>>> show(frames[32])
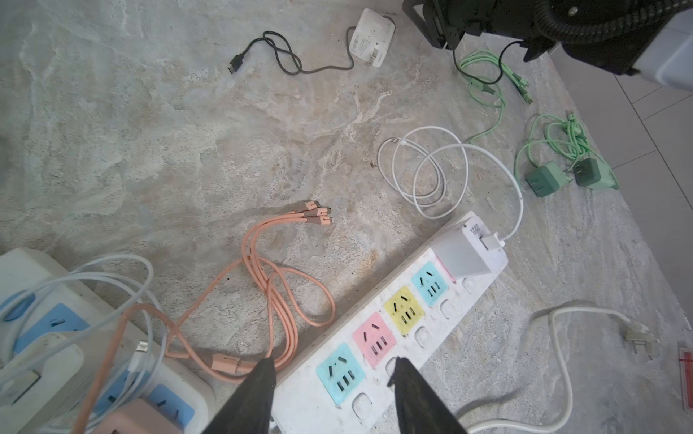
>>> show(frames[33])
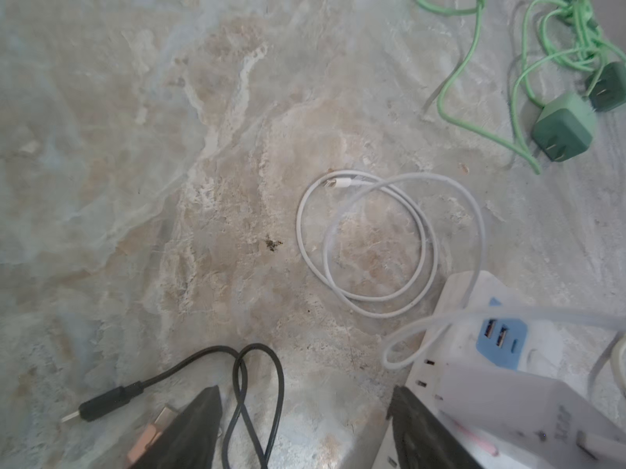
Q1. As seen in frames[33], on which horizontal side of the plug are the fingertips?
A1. left

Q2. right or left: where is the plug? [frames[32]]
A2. left

